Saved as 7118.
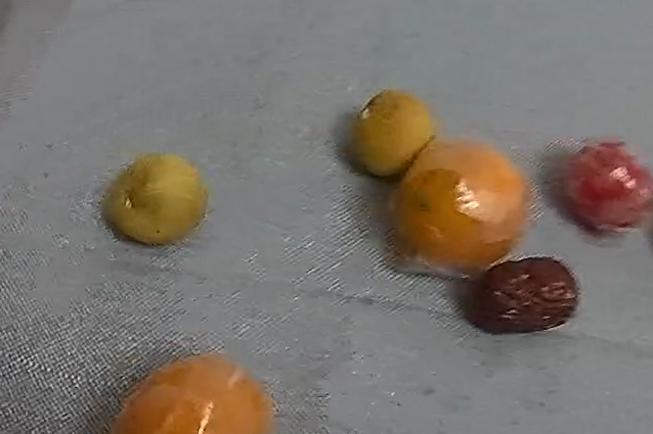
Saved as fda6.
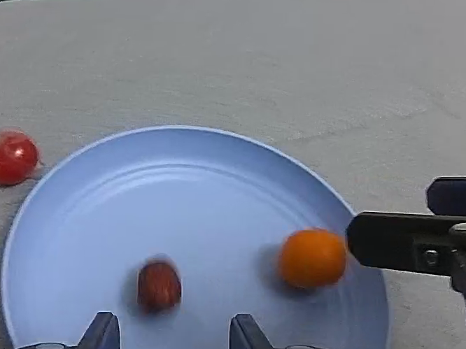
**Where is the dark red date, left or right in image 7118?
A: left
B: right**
B

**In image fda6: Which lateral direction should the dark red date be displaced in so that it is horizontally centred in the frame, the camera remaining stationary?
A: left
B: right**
B

